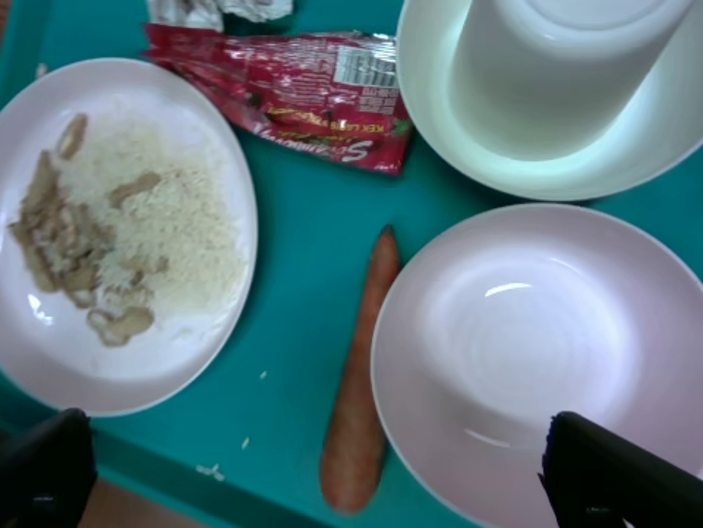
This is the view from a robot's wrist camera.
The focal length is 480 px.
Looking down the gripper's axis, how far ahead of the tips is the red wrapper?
17.5 centimetres
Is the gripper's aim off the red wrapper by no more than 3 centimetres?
no
